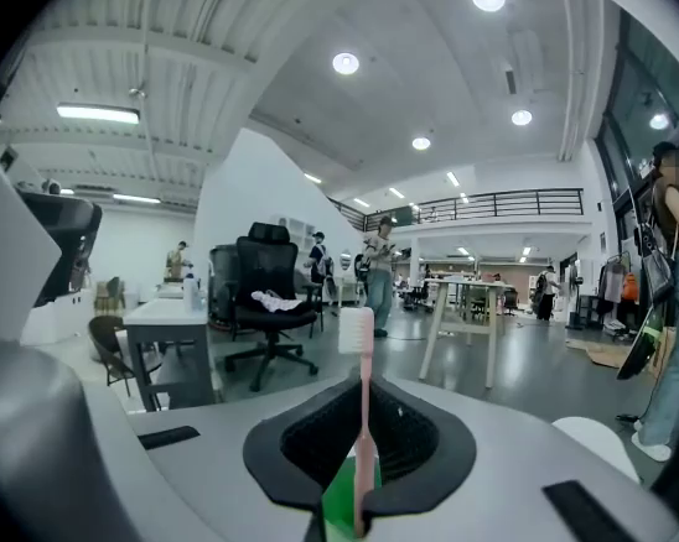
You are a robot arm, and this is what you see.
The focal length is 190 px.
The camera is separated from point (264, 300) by 1.22m.
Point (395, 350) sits 1.74m from the camera.
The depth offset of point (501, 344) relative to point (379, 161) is -4.91m.
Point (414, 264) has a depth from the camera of 5.67m.
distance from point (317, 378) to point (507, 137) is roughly 7.14m
